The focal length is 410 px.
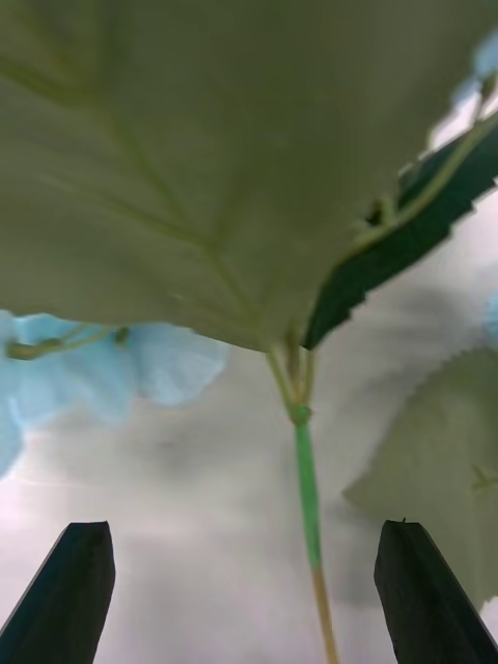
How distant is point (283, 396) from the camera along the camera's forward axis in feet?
0.469

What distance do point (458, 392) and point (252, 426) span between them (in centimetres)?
8.0

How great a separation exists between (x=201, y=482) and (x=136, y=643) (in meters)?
0.055

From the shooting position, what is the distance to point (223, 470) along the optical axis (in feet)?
0.471

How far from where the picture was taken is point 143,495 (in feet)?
0.457

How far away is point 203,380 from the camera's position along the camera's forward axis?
0.147m

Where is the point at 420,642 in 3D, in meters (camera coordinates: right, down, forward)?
(0.037, 0.067, 0.086)

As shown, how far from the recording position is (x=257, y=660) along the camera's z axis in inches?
5.33

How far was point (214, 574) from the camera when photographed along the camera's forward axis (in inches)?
5.43

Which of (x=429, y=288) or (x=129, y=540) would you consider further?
(x=429, y=288)

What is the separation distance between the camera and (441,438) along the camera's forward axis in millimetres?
152

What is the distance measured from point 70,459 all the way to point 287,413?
7.7 cm

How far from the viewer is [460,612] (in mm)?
80

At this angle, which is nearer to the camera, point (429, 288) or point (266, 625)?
point (266, 625)

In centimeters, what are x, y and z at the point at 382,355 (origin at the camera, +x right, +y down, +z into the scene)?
(5.2, 0.9, 15.6)

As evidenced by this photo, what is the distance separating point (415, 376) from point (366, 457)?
3.6 cm

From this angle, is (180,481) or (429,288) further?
(429,288)

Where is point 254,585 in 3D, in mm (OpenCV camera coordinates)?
(3, 87, 139)

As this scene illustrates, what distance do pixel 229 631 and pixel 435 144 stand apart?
204mm

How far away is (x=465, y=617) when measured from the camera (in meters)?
0.078
